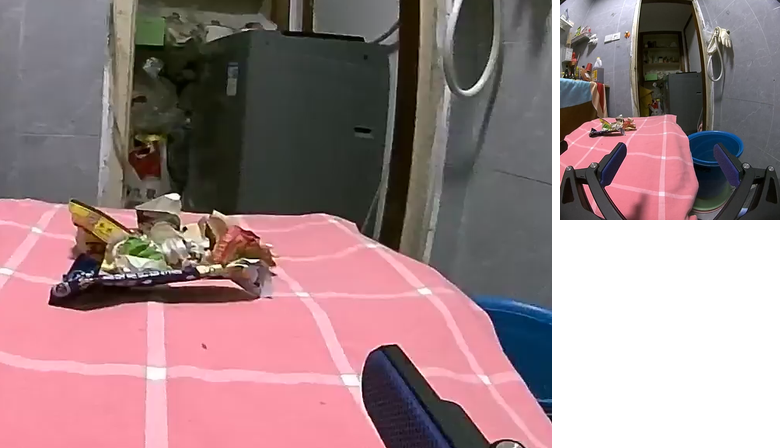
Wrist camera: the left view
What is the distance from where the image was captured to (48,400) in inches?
7.34

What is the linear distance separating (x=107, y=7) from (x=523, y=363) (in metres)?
0.89

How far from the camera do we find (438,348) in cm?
30.3

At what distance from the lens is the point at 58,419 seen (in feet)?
0.58

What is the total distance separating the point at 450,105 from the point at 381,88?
0.41 m

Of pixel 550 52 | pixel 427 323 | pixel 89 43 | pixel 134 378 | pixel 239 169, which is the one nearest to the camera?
pixel 134 378

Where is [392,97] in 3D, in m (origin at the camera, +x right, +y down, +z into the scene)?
(0.382, -0.391, 1.453)

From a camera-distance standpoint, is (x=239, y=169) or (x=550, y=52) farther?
(x=239, y=169)

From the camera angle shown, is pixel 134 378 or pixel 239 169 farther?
pixel 239 169

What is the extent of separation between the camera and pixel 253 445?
0.19 metres

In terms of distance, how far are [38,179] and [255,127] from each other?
64.7cm

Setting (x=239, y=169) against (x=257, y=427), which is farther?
(x=239, y=169)

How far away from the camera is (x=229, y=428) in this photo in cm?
19.7

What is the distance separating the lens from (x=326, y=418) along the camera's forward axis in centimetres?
21.6

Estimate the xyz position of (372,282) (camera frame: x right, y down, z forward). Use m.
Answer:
(0.081, 0.047, 0.387)

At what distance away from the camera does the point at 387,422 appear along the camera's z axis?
10.5 centimetres

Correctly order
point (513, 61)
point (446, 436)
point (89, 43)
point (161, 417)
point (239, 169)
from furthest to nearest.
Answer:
point (239, 169), point (513, 61), point (89, 43), point (161, 417), point (446, 436)

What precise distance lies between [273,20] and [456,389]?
2125 mm

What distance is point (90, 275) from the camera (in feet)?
0.89

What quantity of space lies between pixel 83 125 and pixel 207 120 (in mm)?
763

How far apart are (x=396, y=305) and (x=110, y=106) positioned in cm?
65.8

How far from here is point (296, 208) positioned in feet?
4.55

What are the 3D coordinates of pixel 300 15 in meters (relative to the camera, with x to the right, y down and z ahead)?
(0.145, -0.940, 2.032)
